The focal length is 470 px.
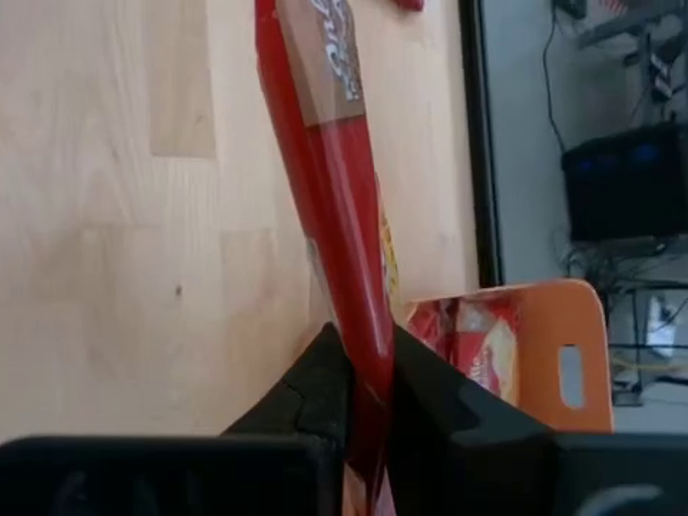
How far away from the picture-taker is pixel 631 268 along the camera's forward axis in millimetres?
2671

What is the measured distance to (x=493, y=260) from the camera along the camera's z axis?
50.7 centimetres

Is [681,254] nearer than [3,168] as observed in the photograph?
No

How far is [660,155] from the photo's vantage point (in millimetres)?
2143

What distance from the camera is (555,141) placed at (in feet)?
8.044

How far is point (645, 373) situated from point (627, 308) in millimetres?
358

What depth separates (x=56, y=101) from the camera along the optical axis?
26.4cm

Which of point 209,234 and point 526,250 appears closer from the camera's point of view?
point 209,234

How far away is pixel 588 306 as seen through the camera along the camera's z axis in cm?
42.3

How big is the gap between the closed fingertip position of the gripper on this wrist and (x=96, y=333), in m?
0.227

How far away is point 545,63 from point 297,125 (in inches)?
108.02

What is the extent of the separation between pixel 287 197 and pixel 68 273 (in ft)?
0.544

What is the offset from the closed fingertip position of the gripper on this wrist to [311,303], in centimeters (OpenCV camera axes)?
(-2.9, 1.7, 26.7)

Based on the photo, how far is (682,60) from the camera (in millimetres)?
2516

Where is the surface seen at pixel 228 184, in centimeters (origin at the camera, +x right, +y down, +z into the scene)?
(-8.4, -5.4, 33.4)

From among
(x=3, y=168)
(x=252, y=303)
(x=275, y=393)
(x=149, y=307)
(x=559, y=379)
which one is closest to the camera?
(x=275, y=393)

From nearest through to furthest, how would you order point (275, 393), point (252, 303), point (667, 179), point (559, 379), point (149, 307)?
point (275, 393) → point (149, 307) → point (252, 303) → point (559, 379) → point (667, 179)

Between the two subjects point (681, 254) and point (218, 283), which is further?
point (681, 254)

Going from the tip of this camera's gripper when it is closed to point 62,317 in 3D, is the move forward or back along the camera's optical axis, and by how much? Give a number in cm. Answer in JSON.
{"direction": "forward", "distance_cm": 15.3}

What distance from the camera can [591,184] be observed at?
2371 millimetres

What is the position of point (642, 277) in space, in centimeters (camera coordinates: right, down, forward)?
(163.8, 10.7, 268.5)

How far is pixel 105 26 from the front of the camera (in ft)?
0.927

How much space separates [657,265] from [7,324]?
3.066m

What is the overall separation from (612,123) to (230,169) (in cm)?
307.6

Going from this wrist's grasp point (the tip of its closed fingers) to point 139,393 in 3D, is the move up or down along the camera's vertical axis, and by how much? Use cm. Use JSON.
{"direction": "down", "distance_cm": 6.8}

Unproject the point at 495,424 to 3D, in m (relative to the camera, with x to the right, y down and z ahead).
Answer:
(0.020, 0.022, 0.062)

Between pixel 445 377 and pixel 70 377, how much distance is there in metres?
0.264
